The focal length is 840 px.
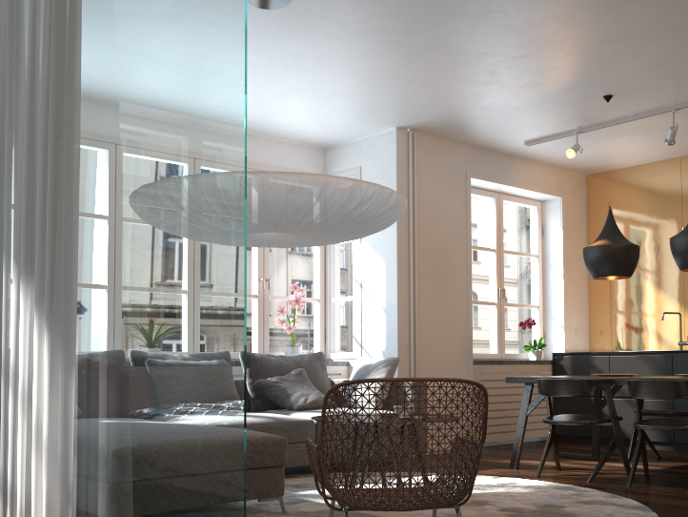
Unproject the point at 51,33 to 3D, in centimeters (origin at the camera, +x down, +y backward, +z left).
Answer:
(-95, -370, 125)

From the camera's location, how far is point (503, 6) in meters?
4.87

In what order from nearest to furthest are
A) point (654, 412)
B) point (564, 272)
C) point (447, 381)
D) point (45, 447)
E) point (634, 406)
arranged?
point (447, 381), point (45, 447), point (654, 412), point (634, 406), point (564, 272)

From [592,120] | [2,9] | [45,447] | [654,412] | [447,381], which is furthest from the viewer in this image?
[592,120]

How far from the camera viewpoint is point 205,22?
293cm

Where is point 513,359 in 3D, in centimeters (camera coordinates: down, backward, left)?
(101, -840, -170)

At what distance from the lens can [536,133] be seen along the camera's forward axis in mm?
7455

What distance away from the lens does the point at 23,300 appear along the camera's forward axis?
3721 millimetres

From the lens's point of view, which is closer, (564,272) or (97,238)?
(97,238)

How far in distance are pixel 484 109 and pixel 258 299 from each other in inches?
97.0

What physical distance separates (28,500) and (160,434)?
1.13 m

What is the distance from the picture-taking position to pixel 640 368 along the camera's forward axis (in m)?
7.64

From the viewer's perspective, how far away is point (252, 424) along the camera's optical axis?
5.32 m

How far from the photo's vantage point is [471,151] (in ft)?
25.9

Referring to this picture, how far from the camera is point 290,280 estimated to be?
185 feet

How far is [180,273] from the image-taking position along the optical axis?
2.94 meters

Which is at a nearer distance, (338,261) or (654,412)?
(654,412)

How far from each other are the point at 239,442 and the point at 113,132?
4.85 feet

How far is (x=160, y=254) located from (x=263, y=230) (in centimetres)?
124

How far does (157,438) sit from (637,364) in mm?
5783

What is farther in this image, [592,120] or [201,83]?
[592,120]

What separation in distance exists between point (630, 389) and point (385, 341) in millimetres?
2424

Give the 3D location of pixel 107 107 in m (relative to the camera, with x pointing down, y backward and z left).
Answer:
(-0.61, -3.48, 0.96)
